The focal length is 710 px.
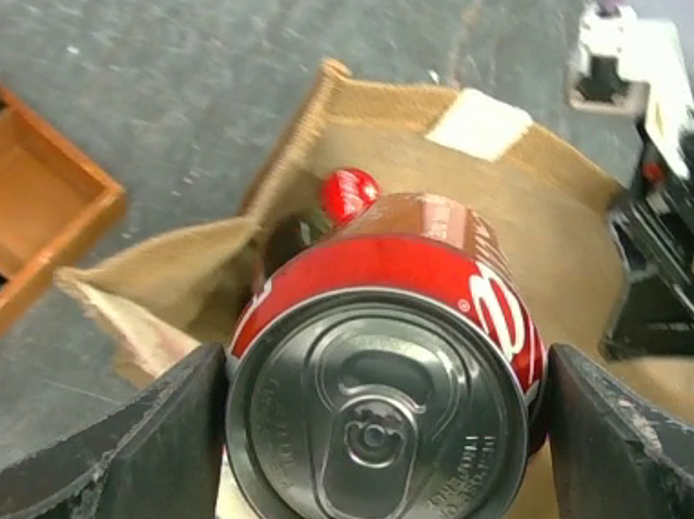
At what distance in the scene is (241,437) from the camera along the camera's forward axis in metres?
0.128

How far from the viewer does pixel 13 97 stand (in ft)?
1.564

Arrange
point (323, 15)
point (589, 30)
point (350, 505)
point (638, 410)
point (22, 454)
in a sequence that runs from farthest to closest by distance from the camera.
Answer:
point (323, 15) → point (22, 454) → point (589, 30) → point (350, 505) → point (638, 410)

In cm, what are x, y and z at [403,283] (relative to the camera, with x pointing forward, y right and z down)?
(12.0, 1.0, 0.4)

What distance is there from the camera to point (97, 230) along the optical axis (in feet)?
1.616

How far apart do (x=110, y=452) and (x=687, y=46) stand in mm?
767

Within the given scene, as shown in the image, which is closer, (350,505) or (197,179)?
(350,505)

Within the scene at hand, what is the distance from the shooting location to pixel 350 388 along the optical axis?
0.396 ft

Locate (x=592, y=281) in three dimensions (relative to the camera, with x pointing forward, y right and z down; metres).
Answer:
(0.382, 0.135, 0.012)

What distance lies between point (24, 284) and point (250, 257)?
0.574ft

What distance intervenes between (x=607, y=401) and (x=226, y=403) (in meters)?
0.068

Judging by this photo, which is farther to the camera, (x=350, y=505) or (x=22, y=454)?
(x=22, y=454)

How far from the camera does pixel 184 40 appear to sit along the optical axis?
1.859 ft

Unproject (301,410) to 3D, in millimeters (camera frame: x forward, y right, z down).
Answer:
(123, -8, 26)

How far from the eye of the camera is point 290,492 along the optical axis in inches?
5.01

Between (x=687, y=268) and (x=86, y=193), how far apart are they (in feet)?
1.285

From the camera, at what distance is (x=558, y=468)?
0.127 meters

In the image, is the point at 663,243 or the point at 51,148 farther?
the point at 51,148

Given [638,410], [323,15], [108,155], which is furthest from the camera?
[323,15]

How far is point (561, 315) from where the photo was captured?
40.8cm

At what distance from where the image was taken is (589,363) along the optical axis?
125 millimetres

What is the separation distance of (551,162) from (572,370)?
24.4 centimetres
